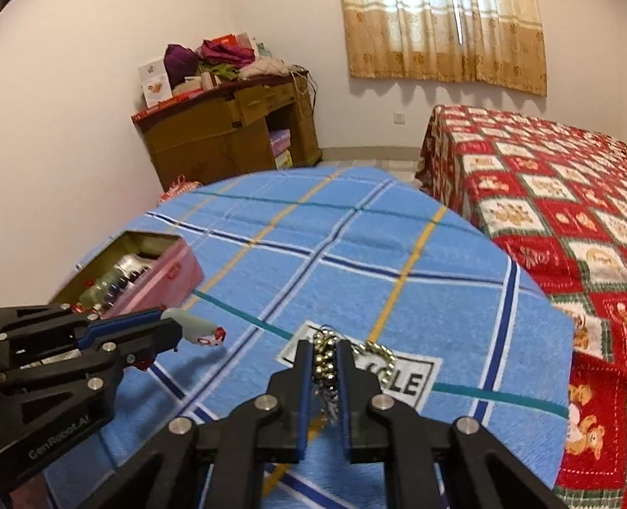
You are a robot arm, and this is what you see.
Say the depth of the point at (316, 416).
Around 13.2 cm.
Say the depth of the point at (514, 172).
Around 35.7 cm.
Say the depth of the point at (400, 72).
Around 159.7 cm.
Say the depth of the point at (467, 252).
Around 19.4 cm.
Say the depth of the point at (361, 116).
Around 197.1 cm.
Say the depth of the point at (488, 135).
Around 56.0 cm.
